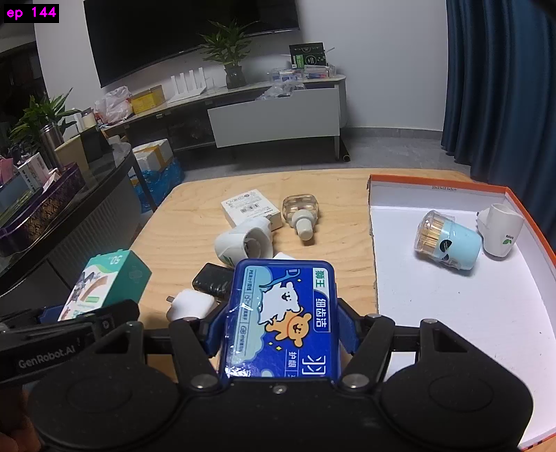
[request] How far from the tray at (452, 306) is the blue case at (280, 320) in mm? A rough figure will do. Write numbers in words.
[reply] Two hundred millimetres
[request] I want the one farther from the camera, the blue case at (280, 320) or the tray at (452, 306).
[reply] The tray
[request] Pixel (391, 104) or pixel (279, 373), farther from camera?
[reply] Pixel (391, 104)
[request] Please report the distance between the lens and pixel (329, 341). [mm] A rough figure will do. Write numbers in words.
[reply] One hundred two millimetres
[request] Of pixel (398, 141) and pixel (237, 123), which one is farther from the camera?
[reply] Pixel (398, 141)
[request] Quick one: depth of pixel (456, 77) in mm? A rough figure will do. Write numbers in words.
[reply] Nine hundred forty-nine millimetres
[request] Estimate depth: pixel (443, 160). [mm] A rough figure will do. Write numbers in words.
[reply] One thousand two hundred thirty millimetres
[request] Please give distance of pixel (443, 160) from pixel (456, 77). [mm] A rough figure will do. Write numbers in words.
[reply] Five hundred fifteen millimetres
